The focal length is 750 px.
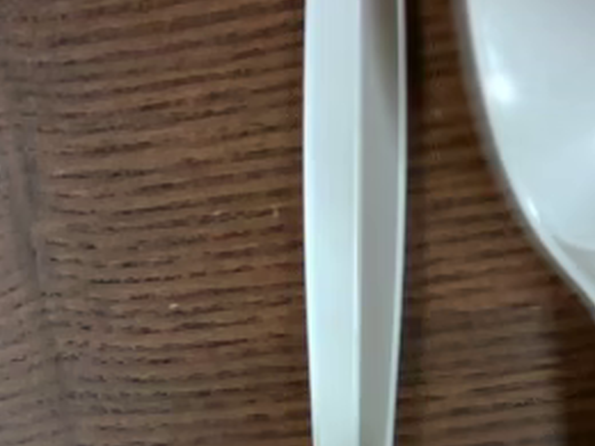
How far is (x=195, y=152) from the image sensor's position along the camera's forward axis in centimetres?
8.7

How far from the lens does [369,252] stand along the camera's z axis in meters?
0.086

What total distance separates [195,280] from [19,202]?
0.022m

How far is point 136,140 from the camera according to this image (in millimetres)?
87

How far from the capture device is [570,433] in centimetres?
8.9

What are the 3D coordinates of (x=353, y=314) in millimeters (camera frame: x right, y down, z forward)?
(7, 11, 87)

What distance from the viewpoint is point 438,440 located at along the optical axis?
0.091m

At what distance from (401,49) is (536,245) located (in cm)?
2.8

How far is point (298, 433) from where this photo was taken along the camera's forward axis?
0.301 feet

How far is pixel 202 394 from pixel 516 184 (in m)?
0.045

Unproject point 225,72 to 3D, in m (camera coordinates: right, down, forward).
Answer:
(-0.008, -0.017, 0.086)

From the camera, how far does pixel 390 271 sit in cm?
8.6

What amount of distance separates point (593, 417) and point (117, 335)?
6.0 cm

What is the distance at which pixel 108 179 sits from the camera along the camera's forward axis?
0.290 ft

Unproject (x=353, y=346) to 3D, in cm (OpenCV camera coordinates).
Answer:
(0.7, 1.5, 8.8)

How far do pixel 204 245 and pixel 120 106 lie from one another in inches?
0.73

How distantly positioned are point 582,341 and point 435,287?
1.9 cm

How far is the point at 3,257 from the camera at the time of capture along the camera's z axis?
91 millimetres
